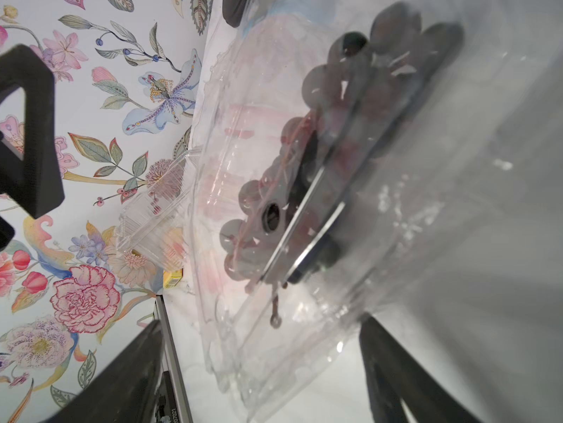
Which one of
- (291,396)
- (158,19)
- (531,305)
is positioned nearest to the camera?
(531,305)

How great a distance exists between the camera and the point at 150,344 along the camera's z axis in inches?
3.34

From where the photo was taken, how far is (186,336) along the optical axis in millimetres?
353

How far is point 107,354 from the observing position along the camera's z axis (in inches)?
21.43

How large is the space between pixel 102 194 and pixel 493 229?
60.5 centimetres

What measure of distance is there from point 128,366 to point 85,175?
1.765ft

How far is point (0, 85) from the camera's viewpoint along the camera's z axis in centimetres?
8.8

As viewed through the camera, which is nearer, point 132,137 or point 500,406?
point 500,406

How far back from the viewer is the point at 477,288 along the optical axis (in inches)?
3.71

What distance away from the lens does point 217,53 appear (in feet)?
1.288

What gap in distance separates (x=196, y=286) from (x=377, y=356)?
0.298 metres

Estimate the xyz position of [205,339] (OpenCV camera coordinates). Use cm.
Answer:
(-9.6, 14.8, 29.2)

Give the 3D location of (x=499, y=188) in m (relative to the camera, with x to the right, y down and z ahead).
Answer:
(0.076, -0.008, 0.091)

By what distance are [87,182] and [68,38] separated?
253 mm

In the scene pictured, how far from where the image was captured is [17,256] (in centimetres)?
41.9

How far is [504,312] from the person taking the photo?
0.088 meters

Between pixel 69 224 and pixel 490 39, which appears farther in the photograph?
pixel 69 224
